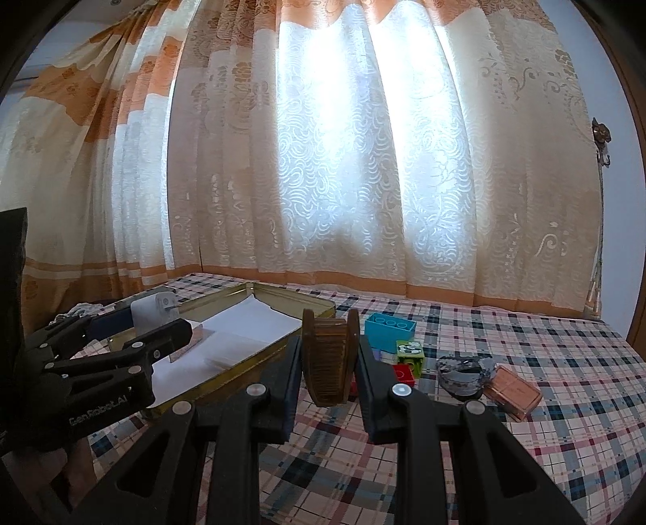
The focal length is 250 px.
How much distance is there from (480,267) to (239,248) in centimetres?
58.1

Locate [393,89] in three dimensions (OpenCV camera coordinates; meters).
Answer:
(0.133, -0.373, 0.372)

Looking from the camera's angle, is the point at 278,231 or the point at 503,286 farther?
the point at 278,231

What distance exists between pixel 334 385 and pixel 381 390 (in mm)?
34

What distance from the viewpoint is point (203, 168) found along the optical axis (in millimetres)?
594

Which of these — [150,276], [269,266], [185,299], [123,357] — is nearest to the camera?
[123,357]

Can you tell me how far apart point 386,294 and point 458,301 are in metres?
0.155

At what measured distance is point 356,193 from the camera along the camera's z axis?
0.483m

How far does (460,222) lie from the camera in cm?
40.4

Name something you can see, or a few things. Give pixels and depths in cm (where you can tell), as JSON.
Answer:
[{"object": "checked tablecloth", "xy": [525, 444]}, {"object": "brown wooden comb", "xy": [329, 363], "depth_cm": 10.6}, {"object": "pink box", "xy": [512, 397], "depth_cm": 17.8}]

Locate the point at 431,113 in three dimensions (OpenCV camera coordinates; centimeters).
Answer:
(19.7, -30.6, 35.7)

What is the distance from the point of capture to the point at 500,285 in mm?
409

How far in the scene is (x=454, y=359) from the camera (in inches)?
9.41

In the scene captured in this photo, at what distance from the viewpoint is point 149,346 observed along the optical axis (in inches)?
4.39

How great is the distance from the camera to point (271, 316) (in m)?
0.413

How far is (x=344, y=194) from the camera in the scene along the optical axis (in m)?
0.509

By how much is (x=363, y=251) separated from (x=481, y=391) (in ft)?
1.194

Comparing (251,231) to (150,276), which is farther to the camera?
(150,276)
